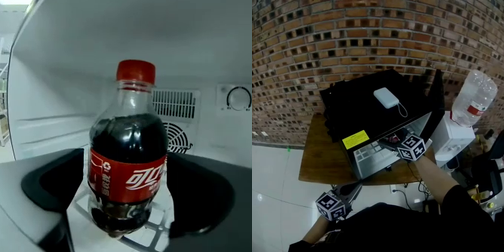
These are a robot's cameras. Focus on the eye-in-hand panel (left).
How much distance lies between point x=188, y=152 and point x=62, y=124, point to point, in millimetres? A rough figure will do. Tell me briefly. It comes to 285 millimetres.
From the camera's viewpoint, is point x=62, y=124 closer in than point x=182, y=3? Nope.
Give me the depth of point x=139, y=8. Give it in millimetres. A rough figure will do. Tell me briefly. It's roughly 54 millimetres from the lens.
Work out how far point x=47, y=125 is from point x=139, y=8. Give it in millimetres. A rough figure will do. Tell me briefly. It's about 262 millimetres.
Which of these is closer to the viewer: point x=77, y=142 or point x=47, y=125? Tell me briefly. point x=47, y=125
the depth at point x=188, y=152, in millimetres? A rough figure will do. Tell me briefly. That's 225 millimetres.
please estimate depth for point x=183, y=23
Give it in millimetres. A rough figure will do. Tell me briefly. About 62 millimetres from the camera.
